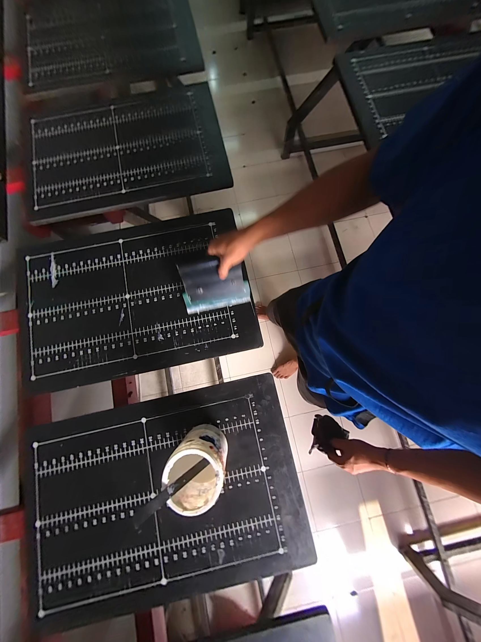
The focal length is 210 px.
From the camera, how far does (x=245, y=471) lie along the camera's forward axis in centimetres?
47.2

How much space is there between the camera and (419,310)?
10.54 inches

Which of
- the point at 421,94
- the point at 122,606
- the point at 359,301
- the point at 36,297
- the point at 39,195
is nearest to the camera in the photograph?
the point at 359,301

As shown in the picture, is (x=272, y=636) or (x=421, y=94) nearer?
(x=272, y=636)

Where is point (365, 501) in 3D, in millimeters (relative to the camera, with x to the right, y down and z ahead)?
(785, 1130, 1313)

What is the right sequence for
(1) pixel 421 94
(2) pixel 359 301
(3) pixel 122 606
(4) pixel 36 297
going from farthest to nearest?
1. (1) pixel 421 94
2. (4) pixel 36 297
3. (3) pixel 122 606
4. (2) pixel 359 301

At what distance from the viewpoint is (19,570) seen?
47.5 centimetres

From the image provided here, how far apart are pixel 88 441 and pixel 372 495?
66.58 inches

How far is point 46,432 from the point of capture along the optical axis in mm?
494

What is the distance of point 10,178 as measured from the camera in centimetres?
64.7

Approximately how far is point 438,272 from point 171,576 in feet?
2.401

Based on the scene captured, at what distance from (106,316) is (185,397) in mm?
292

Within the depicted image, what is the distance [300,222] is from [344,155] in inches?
81.26

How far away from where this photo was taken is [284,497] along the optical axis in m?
0.463

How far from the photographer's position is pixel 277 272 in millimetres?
1497

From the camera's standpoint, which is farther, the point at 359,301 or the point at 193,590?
the point at 193,590

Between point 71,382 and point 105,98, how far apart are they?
0.969 m

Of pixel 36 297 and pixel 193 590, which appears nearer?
pixel 193 590

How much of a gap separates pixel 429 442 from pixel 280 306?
45.0 cm

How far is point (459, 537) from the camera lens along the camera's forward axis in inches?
49.58

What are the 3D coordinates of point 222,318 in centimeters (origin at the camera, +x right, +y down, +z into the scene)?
(-4.7, -0.6, 54.0)

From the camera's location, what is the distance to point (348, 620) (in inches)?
52.71

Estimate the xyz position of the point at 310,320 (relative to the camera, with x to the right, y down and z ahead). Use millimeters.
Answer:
(160, 0, 478)
